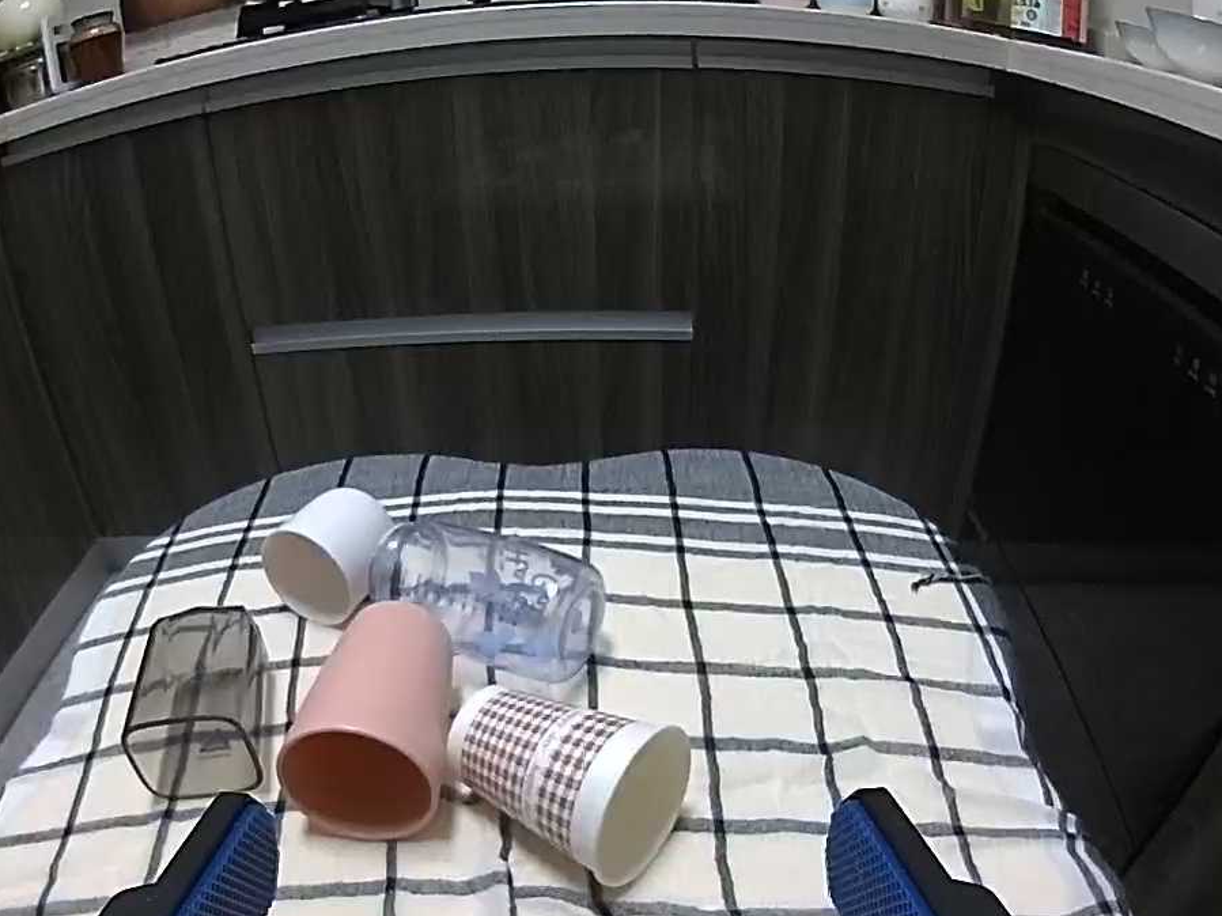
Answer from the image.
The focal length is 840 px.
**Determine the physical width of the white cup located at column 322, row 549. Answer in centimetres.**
6.1 cm

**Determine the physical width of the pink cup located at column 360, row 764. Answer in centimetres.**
6.7 cm

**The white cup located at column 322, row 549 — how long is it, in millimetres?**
86 mm

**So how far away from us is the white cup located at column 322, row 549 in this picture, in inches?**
18.5 in

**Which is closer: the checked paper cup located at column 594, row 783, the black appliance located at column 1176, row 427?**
The checked paper cup

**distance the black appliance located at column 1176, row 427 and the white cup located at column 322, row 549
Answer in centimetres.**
68.3 cm

